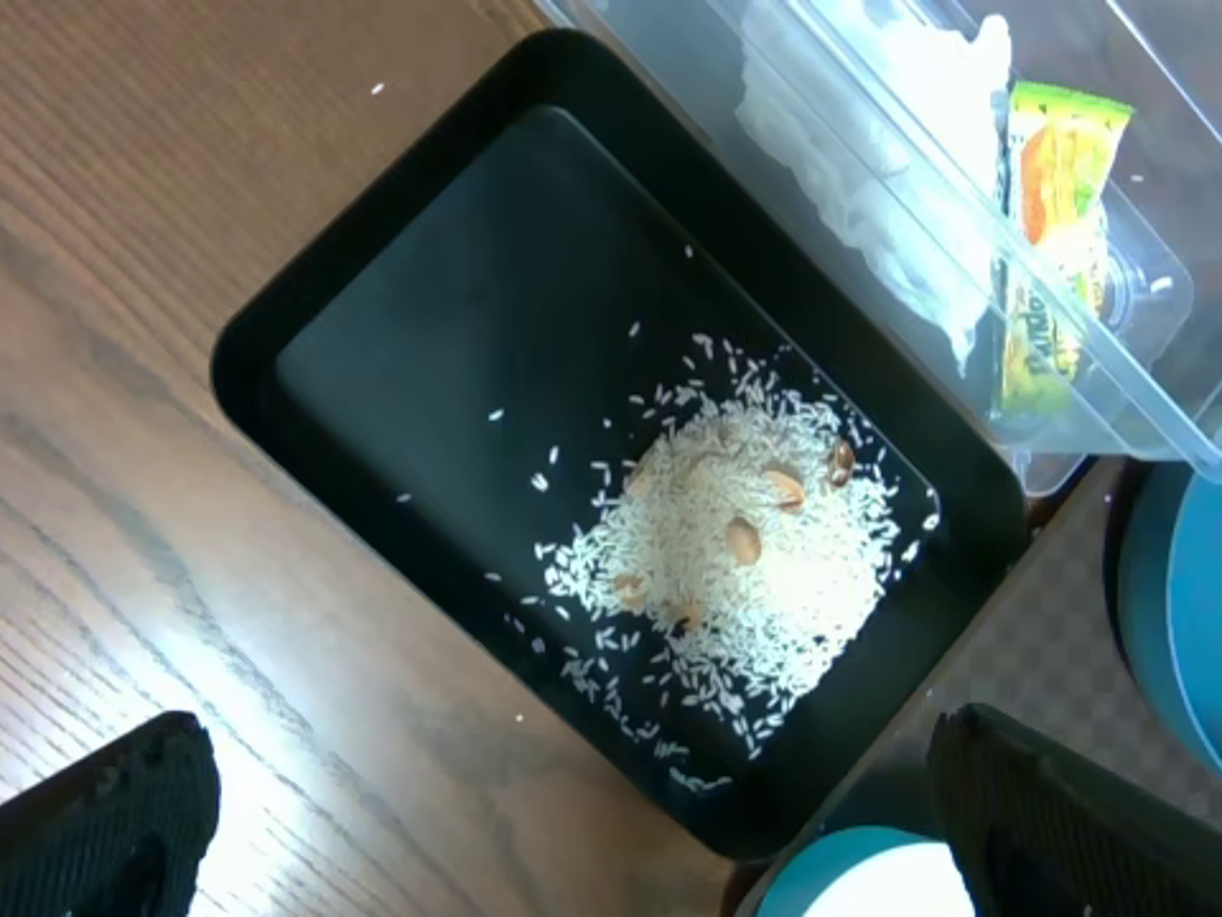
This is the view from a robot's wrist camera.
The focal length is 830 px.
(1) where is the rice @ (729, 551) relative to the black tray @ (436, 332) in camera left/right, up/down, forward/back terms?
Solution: 0.117 m right; 0.087 m down; 0.019 m forward
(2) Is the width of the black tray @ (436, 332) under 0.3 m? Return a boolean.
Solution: true
